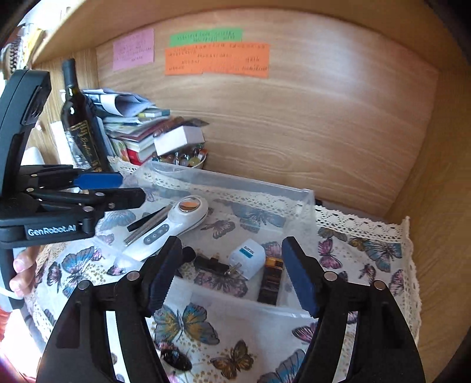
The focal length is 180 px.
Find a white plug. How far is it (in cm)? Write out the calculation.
Pixel: (247, 258)
Edges: (237, 270), (260, 244)
Apparent size = √((260 − 237)² + (270 − 244)²) = 35 px
Real size ≈ 4.0 cm
Depth = focal length × real size / apparent size = 180 × 4.0 / 35 = 20.6 cm
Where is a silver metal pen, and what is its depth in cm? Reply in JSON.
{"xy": [147, 225], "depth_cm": 24.7}
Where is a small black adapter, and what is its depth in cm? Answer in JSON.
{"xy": [210, 263], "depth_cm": 21.7}
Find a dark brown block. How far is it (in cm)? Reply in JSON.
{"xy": [271, 282], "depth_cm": 19.4}
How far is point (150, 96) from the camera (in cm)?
34.2
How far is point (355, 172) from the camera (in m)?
0.29
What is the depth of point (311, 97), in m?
0.24
